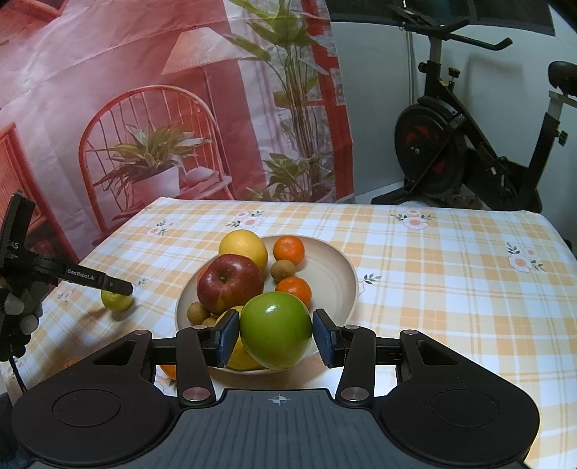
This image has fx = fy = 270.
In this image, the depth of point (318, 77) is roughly 77 cm.
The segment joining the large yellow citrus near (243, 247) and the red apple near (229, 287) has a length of 7 cm.
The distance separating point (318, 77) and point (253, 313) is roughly 92 cm.
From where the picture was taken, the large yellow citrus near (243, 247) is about 30 cm away.
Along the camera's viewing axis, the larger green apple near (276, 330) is 12 cm out.
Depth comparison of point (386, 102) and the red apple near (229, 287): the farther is point (386, 102).
